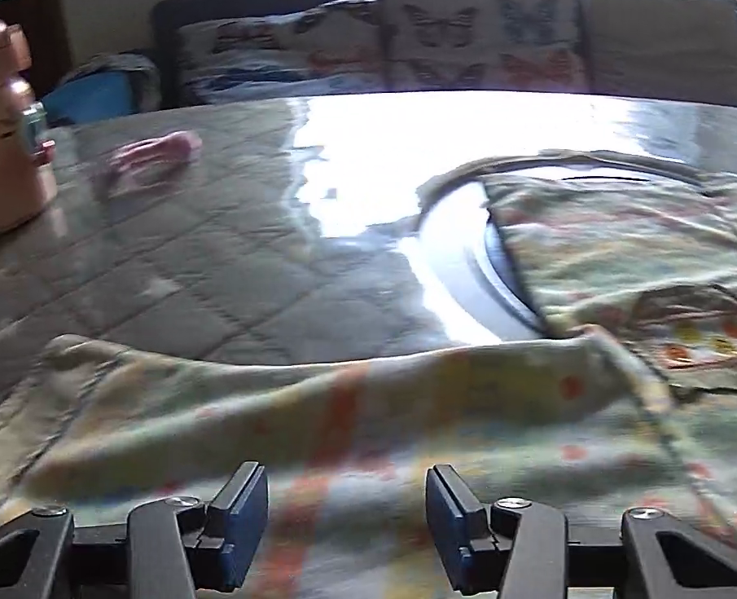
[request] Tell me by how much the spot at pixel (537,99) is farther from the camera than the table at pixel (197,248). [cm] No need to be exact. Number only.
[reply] 25
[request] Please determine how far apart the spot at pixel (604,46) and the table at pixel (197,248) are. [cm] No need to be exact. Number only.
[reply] 175
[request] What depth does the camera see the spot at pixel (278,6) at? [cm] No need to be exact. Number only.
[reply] 169
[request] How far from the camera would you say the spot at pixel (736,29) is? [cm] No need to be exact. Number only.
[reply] 160
